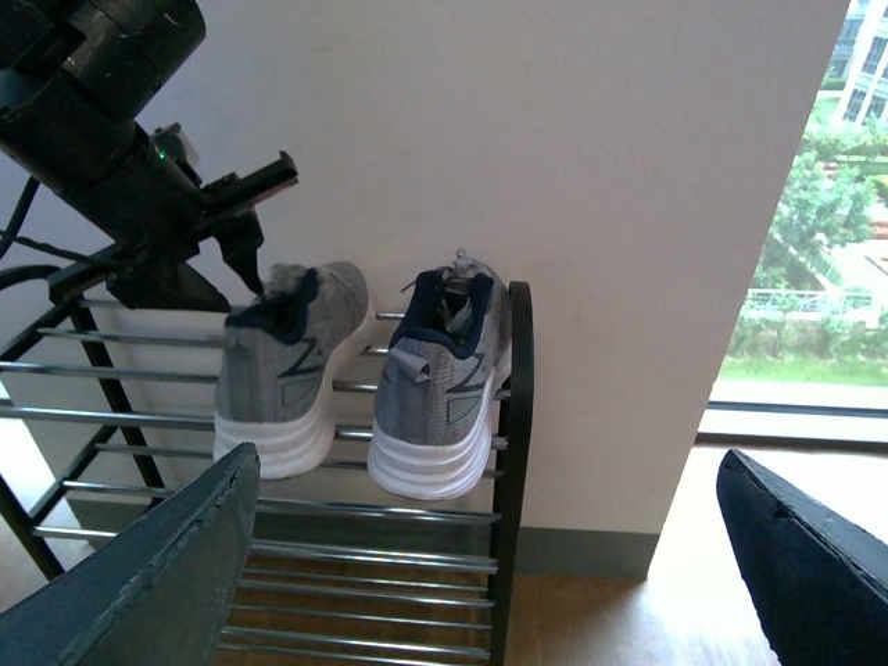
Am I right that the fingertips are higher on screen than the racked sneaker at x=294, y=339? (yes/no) no
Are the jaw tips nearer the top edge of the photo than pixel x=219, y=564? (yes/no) yes
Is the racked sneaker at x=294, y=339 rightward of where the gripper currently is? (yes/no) no
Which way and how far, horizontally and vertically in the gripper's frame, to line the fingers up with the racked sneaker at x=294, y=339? left by 0.109m, down by 0.116m
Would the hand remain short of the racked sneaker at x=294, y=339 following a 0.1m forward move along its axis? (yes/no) yes
